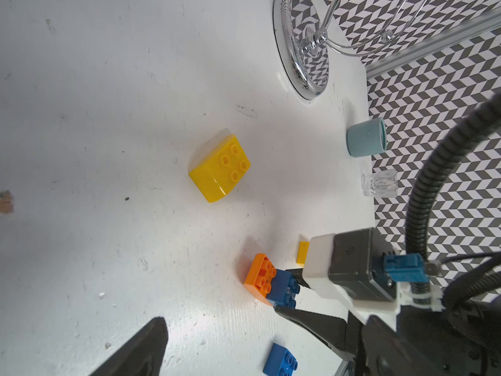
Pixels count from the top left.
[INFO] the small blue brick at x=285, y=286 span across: 30 millimetres.
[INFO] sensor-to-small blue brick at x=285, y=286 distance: 221 millimetres.
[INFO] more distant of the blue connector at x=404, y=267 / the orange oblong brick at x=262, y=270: The orange oblong brick.
